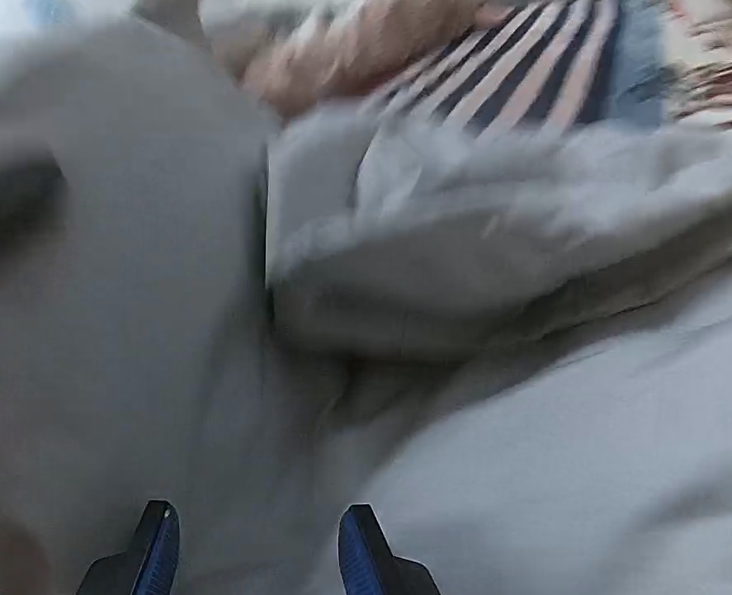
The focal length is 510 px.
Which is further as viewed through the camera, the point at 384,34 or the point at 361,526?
the point at 384,34

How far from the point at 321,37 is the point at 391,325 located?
858mm

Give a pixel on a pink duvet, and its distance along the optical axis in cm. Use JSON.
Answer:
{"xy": [347, 45], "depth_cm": 86.3}

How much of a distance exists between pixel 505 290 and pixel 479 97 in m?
0.538

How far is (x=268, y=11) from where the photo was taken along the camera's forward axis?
3.035ft

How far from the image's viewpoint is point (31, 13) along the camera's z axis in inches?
80.77

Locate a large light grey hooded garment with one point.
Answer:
(554, 458)

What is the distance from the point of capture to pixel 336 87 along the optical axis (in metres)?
0.862

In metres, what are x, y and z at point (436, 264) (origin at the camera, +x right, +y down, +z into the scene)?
(0.024, -0.011, 0.169)

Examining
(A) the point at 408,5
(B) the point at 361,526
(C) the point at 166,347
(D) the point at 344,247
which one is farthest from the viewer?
(A) the point at 408,5

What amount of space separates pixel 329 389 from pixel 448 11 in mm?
985

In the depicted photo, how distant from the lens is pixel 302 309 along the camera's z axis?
17.1 centimetres

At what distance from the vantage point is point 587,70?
59.2cm

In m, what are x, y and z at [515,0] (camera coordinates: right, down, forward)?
(0.589, -1.080, 1.560)

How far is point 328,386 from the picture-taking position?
179 mm

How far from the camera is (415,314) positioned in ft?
0.576

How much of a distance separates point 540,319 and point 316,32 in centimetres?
88.0

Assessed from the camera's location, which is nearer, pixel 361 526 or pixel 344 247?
pixel 361 526

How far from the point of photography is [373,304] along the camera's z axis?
174mm
